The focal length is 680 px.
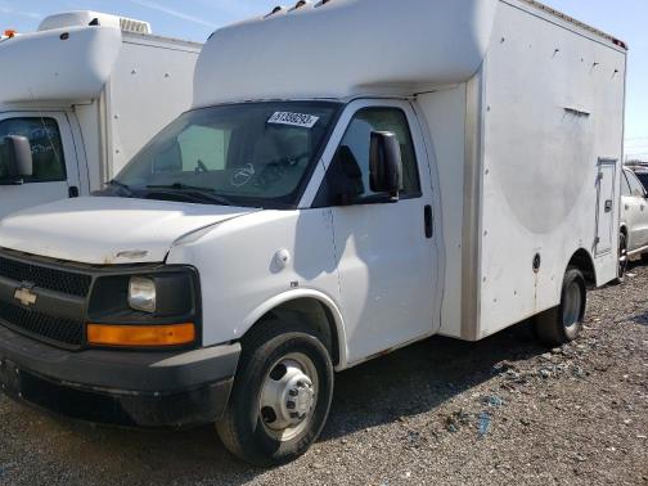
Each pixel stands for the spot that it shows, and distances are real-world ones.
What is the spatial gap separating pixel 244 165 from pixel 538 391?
3.01 m

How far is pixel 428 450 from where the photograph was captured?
436 cm

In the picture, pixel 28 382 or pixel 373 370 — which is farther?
pixel 373 370

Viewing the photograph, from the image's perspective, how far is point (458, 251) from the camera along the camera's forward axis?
16.5ft

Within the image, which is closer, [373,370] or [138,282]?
[138,282]

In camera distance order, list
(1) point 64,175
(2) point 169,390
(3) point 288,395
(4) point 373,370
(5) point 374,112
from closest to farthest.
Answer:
(2) point 169,390, (3) point 288,395, (5) point 374,112, (4) point 373,370, (1) point 64,175

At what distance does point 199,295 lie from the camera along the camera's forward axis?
3.44 m

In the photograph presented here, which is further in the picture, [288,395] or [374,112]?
[374,112]

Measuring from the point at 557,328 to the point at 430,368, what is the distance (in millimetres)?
1455

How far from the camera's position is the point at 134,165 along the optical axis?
495cm

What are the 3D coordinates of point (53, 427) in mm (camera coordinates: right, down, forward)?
(-1805, 1229, 4493)

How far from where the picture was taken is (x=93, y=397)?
343 centimetres

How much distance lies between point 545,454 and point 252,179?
2.54 metres

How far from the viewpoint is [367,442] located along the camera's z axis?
4425mm

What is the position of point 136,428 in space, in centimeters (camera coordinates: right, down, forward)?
(-96, 95, 345)

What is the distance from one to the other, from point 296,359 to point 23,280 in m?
1.68

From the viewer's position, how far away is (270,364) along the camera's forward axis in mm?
3824

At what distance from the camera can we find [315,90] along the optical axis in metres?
4.79

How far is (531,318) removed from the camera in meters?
6.62

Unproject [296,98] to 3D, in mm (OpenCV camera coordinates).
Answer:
(-196, -1023, 4754)

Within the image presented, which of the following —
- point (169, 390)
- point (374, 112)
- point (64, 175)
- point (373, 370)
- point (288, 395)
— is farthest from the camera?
point (64, 175)

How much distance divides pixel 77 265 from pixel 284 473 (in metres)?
1.68

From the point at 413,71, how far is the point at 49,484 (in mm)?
3456
